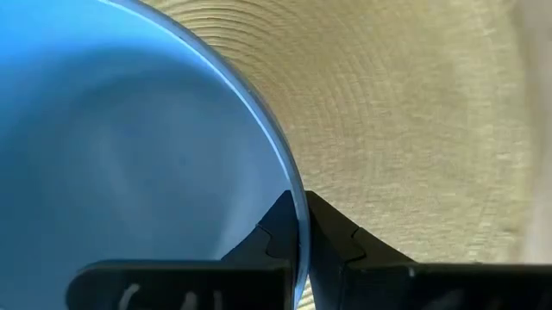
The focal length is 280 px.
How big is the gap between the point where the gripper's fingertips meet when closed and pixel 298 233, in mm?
33

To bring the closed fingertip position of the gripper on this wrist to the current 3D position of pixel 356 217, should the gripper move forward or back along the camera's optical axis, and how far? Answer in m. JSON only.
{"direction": "forward", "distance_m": 0.049}

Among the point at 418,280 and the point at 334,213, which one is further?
the point at 334,213

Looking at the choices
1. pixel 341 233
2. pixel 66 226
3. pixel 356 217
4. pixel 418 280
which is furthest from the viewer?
pixel 356 217

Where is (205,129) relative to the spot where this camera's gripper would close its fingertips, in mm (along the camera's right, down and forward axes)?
(-43, -32, 17)

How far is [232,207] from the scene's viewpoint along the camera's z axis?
0.429ft

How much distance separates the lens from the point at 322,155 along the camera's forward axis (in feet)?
0.514

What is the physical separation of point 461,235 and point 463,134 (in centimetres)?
5.5

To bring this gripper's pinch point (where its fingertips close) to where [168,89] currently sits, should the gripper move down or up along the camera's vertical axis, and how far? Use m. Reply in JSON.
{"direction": "up", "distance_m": 0.049}

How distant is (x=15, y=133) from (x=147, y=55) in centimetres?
6.9

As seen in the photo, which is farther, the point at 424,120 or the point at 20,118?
the point at 424,120

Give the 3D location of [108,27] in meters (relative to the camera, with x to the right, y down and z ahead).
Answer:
(-0.063, -0.049, 0.102)

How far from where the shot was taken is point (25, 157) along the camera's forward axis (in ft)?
0.405

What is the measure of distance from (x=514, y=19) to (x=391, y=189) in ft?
0.326

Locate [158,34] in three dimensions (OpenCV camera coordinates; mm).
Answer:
(-45, -46, 104)

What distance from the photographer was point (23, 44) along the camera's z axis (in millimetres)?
104

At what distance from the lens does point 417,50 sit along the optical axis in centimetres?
14.0

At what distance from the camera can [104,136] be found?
0.426 feet

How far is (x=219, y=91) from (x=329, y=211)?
69 millimetres

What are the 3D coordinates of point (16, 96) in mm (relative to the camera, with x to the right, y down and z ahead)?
(-109, -26, 115)

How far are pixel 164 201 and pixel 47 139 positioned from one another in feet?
0.190

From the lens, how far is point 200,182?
0.433 ft

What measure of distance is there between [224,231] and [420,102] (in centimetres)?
11.8

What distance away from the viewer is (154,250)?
5.26 inches

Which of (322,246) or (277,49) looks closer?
(322,246)

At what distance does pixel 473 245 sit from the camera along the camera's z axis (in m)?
0.150

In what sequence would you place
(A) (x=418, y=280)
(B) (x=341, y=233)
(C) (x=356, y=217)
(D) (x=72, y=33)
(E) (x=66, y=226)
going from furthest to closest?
(C) (x=356, y=217), (E) (x=66, y=226), (D) (x=72, y=33), (B) (x=341, y=233), (A) (x=418, y=280)
